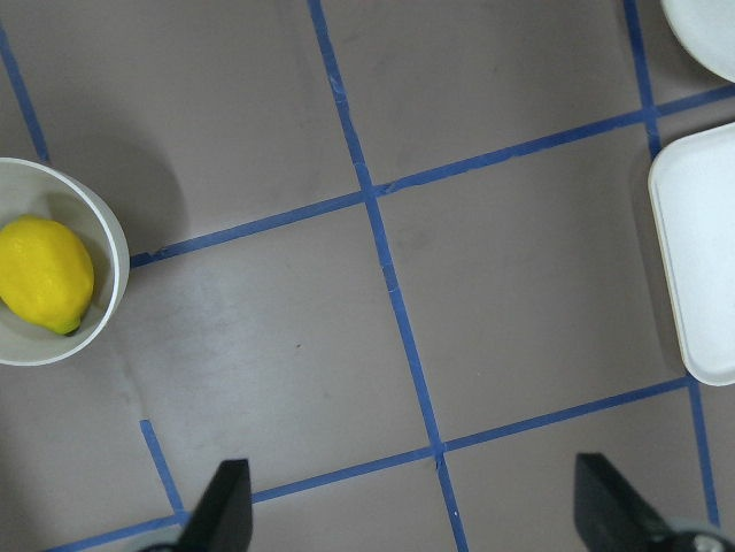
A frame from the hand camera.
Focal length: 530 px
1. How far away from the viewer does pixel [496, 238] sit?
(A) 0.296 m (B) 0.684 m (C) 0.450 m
(C) 0.450 m
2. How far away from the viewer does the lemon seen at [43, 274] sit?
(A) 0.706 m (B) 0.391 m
(B) 0.391 m
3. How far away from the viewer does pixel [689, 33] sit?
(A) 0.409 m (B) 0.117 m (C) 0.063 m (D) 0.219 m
(A) 0.409 m
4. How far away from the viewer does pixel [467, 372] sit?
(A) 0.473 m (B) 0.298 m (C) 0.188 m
(A) 0.473 m
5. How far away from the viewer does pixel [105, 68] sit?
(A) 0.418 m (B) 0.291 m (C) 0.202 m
(A) 0.418 m
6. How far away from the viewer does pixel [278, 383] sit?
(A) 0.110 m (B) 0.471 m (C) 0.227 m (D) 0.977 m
(B) 0.471 m
